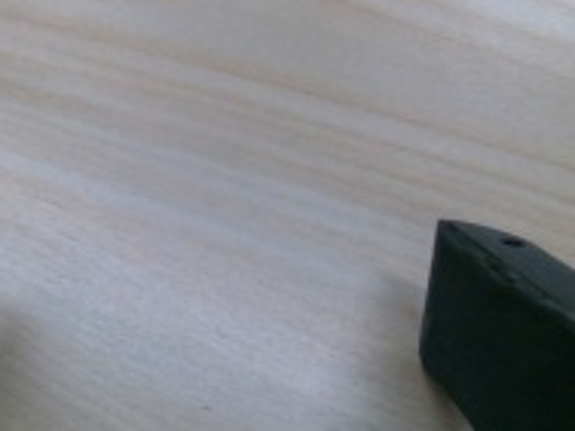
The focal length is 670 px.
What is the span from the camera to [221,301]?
0.113 metres

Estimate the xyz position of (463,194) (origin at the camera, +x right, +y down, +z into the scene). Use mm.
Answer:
(31, -4, 129)

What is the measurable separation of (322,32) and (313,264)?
0.168 ft

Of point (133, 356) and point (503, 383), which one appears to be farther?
point (133, 356)

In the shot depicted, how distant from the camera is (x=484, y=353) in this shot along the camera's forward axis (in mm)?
86

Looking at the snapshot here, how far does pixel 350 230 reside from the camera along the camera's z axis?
0.402 ft

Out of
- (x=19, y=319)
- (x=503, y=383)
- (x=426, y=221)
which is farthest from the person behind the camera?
(x=426, y=221)

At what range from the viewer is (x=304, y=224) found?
0.398 feet

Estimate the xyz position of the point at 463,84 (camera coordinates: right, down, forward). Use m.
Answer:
(0.033, -0.026, 0.140)

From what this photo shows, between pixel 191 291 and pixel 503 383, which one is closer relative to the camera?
pixel 503 383

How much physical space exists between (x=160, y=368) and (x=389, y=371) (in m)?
0.037

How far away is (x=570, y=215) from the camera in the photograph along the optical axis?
13.1 centimetres

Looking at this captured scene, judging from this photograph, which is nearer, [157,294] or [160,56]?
[157,294]

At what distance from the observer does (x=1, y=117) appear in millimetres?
121

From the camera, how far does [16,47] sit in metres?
0.128

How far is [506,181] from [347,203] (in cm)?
3.0

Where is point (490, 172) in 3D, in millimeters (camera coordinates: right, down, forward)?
(36, -8, 132)

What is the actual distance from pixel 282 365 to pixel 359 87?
0.058 m

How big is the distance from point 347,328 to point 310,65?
2.12 inches

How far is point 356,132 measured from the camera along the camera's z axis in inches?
5.18

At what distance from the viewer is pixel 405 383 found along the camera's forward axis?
112 mm

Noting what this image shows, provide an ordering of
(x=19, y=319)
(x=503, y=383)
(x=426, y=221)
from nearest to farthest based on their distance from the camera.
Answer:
(x=503, y=383), (x=19, y=319), (x=426, y=221)
